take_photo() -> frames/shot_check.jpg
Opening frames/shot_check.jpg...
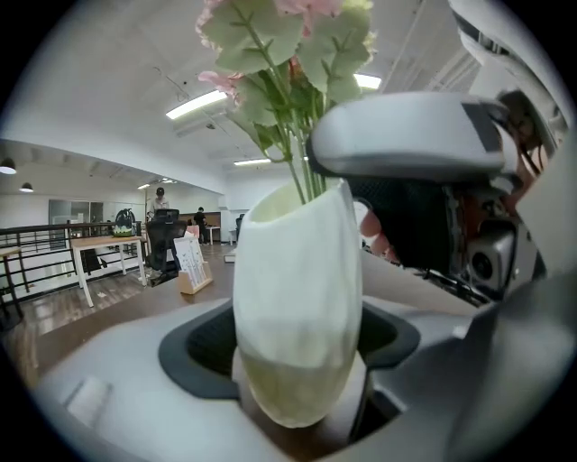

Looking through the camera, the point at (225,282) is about 37 cm away.
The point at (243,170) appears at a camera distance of 500 cm.
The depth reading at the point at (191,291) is 29 cm.
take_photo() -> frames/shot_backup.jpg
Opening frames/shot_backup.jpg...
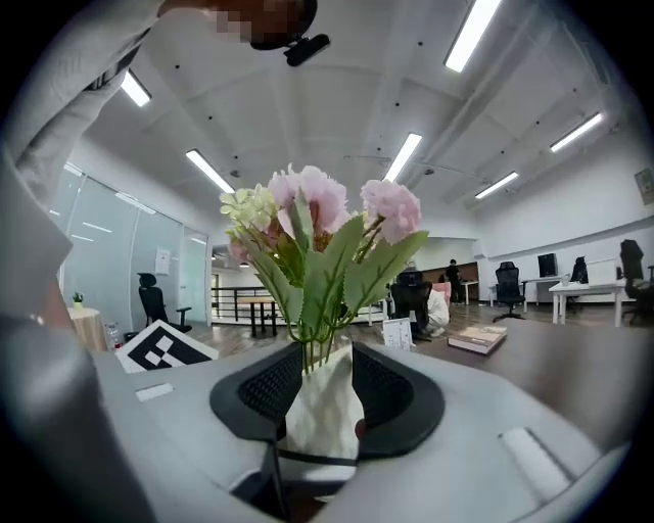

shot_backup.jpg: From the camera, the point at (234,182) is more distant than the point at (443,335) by 122 cm.
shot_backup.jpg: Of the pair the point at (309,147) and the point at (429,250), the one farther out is the point at (429,250).
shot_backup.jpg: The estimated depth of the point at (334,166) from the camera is 316 cm.
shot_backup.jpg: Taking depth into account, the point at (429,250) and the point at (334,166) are 444 cm apart.
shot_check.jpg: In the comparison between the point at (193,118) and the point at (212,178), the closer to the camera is the point at (193,118).
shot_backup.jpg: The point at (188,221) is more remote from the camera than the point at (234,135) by 66 cm.
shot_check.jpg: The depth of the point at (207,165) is 398 cm.
